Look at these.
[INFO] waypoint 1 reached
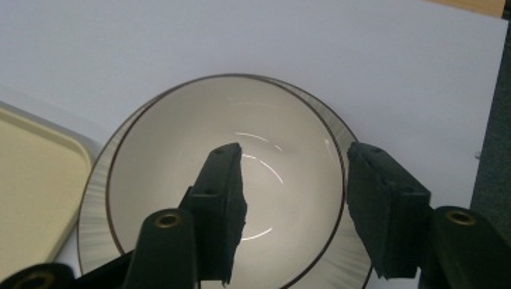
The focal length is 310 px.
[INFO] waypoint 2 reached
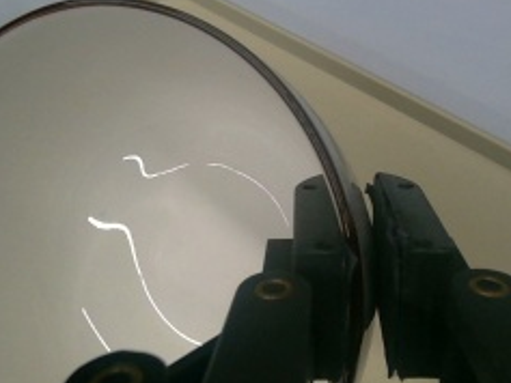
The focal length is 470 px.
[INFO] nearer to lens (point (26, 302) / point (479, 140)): Point (26, 302).
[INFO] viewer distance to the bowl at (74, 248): 16.6 centimeters.
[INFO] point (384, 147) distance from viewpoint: 26.4 centimeters.
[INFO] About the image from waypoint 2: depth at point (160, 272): 15.6 centimeters.
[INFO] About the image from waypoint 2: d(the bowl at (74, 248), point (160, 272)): 3.2 centimeters.
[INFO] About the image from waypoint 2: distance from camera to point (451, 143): 24.7 centimeters.
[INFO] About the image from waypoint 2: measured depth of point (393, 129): 26.3 centimeters.
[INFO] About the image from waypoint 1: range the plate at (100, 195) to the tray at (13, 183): 9.3 centimeters.
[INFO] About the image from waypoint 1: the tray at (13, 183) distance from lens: 23.5 centimeters.
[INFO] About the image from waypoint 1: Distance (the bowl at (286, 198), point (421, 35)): 17.5 centimeters.
